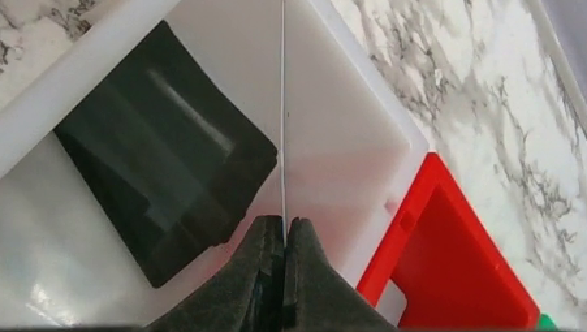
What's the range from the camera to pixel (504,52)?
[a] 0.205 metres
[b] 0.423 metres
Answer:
[b]
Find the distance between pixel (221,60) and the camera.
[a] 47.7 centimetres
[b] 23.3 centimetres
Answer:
[b]
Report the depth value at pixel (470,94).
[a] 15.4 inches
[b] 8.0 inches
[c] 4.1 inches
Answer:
[a]
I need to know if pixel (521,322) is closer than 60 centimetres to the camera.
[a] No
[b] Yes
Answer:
[b]
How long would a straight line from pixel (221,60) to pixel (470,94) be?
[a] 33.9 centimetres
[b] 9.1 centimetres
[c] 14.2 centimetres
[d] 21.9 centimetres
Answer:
[d]
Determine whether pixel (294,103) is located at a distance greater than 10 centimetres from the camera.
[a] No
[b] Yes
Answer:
[b]
